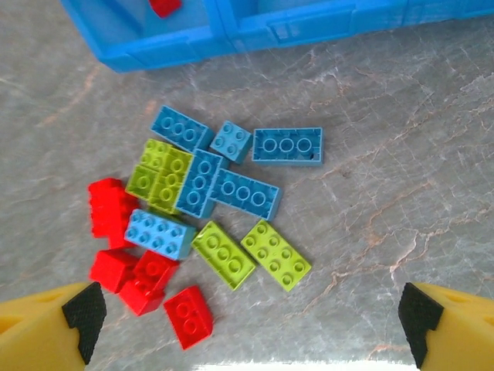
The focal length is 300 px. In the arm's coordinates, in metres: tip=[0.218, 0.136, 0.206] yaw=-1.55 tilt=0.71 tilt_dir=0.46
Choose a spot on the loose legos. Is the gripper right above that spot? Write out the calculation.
Loose legos: at (197, 189)
Going straight down, the gripper lands at: (324, 257)
Gap right in the picture ≈ -0.123 m
Gap up in the picture ≈ 0.066 m
Picture right, in the arm's axes = (cos(yaw), sin(yaw)) = (cos(-1.55), sin(-1.55)) = (0.021, -1.000)
Picture up, in the arm's axes = (-sin(yaw), cos(yaw)) = (1.000, 0.021)
Move = gap right × picture right + gap up × picture up = -0.123 × (0.021, -1.000) + 0.066 × (1.000, 0.021) = (0.063, 0.124) m
New position = tip + move = (0.218, 0.136) + (0.063, 0.124) = (0.281, 0.260) m
Length of the move = √(0.063² + 0.124²) = 0.139 m
Lined up (within 0.02 m)? 0.139 ≥ 0.02, so no
